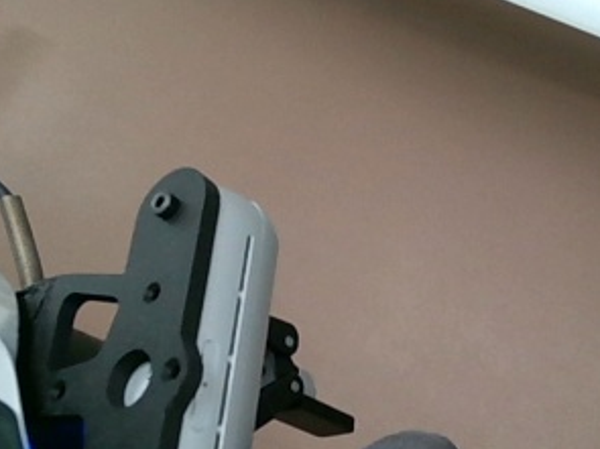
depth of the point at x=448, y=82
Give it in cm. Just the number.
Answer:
71.2
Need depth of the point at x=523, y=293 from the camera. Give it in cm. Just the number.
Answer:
61.4
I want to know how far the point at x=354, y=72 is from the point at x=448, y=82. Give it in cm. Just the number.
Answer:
9.0
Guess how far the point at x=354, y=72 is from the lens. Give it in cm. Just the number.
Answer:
74.7
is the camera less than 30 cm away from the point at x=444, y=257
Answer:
no
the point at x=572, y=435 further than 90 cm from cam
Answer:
no
